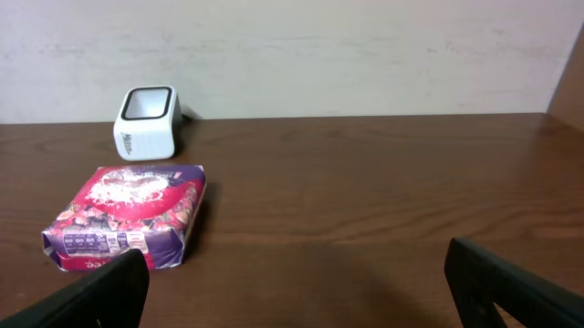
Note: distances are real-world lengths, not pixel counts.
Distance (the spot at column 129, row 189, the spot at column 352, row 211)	25.2 cm
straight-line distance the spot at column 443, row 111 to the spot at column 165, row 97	54.0 cm
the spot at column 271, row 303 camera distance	26.1 cm
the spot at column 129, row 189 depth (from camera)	30.6 cm
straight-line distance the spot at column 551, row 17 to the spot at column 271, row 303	67.5 cm
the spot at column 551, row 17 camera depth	52.8 cm
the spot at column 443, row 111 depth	61.3 cm
